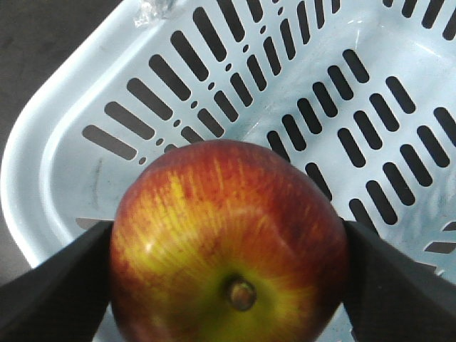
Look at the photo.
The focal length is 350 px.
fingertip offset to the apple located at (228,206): Right 0.0 cm, up 3.0 cm, back 2.3 cm.
